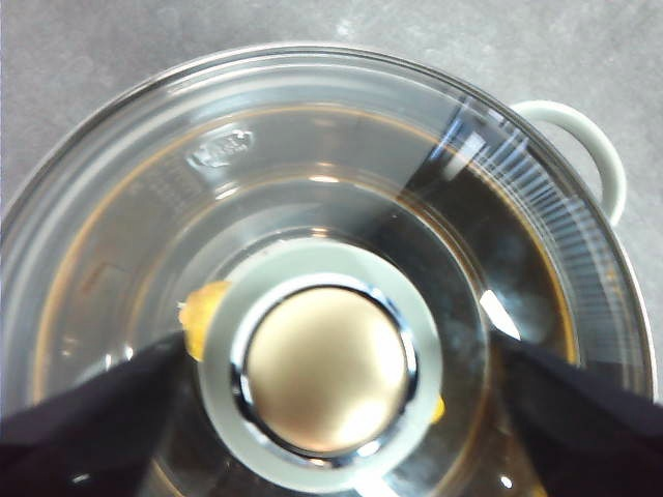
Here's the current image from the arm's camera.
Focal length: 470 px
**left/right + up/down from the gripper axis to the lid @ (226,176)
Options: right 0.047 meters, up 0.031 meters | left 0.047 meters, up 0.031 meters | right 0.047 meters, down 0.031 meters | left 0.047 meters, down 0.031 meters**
left 0.047 meters, up 0.031 meters

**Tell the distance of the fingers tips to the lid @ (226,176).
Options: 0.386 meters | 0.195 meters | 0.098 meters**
0.098 meters

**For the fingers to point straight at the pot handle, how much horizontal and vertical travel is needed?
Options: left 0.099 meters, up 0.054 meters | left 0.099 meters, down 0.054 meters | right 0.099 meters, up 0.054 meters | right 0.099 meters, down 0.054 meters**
right 0.099 meters, up 0.054 meters

